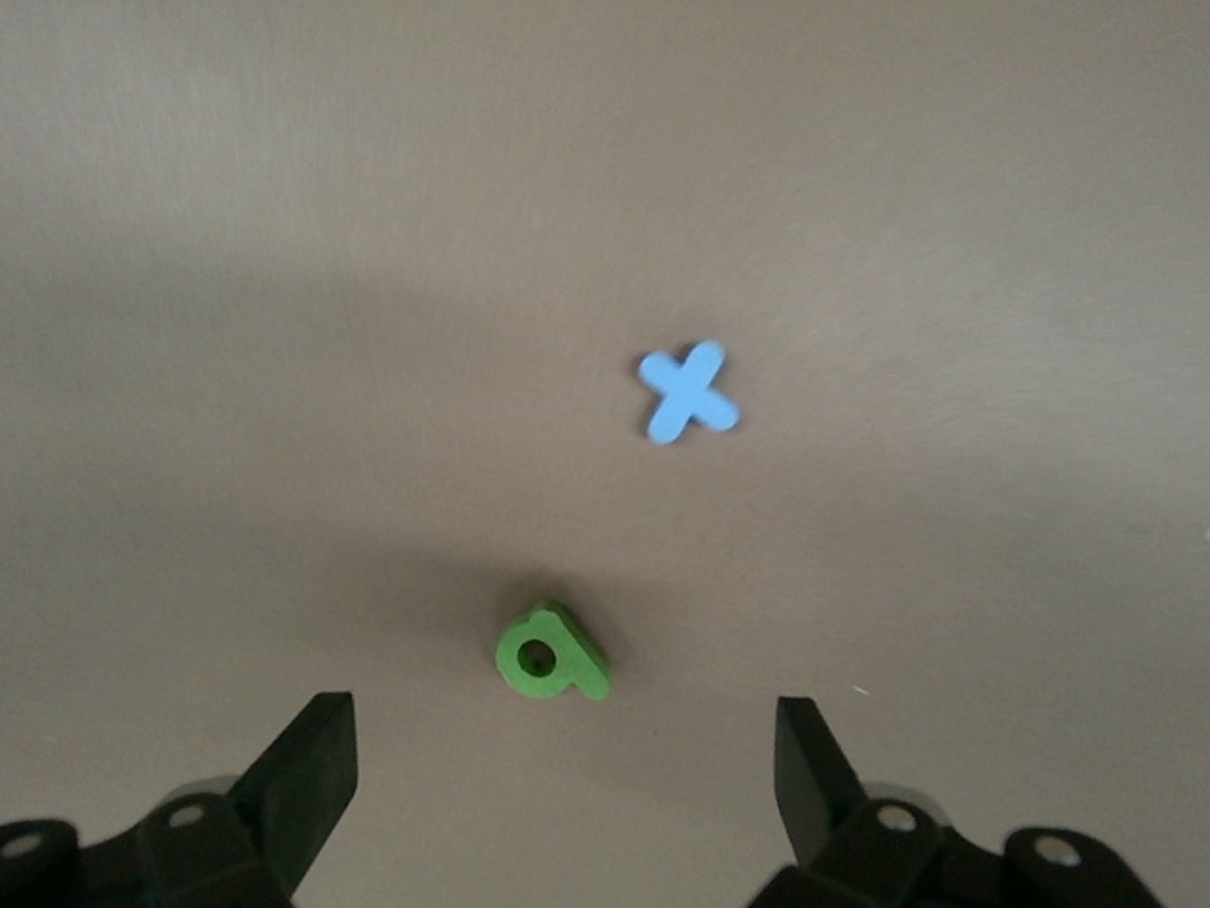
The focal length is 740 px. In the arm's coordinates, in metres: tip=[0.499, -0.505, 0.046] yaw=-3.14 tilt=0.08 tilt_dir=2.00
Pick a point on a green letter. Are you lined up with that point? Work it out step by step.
Green letter: at (549, 657)
Spot straight below the gripper: (569, 659)
Gap right in the picture ≈ -0.006 m
Gap up in the picture ≈ -0.002 m
Picture right, in the arm's axes = (cos(yaw), sin(yaw)) = (cos(-3.14), sin(-3.14)) = (-1.000, -0.002)
Picture up, in the arm's axes = (-sin(yaw), cos(yaw)) = (0.002, -1.000)
Move = gap right * picture right + gap up * picture up = -0.006 * (-1.000, -0.002) + (-0.002) * (0.002, -1.000) = (0.006, 0.002) m
Target = tip + move = (0.499, -0.505) + (0.006, 0.002) = (0.505, -0.503) m
Length of the move = sqrt(0.006^2 + 0.002^2) = 0.006 m
Lined up (within 0.02 m)? 0.006 < 0.02, so yes
